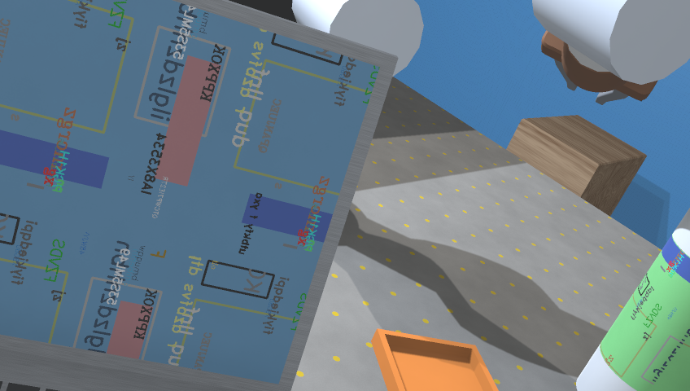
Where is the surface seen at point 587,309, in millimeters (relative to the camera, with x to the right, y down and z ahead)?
(243, 114, 752)

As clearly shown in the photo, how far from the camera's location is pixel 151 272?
0.424 m

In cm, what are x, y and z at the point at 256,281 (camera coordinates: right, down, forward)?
(-5.2, 5.0, 44.1)

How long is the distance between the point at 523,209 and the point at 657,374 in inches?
15.04

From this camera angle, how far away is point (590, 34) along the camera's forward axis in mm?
505

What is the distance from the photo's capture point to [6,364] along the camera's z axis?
40.8 cm

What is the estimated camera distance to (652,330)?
55.7 centimetres

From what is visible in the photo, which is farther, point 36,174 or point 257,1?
point 257,1

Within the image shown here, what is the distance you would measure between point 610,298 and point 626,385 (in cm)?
23.2

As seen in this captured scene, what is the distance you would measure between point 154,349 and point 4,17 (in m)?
0.198

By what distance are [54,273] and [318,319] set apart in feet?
0.712

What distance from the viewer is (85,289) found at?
0.418m

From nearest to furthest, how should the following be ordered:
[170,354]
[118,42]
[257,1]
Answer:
[118,42]
[170,354]
[257,1]

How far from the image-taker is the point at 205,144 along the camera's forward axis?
41.4 cm

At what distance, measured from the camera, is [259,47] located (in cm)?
40.7

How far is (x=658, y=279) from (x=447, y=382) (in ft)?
0.574

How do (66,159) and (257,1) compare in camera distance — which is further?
(257,1)

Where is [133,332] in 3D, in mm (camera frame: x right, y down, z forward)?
(-122, 79, 431)

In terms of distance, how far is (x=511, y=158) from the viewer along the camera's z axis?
108.2 cm

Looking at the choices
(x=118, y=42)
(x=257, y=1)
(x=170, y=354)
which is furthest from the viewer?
(x=257, y=1)

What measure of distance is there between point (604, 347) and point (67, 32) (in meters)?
0.458

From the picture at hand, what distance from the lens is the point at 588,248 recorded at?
89.2 centimetres
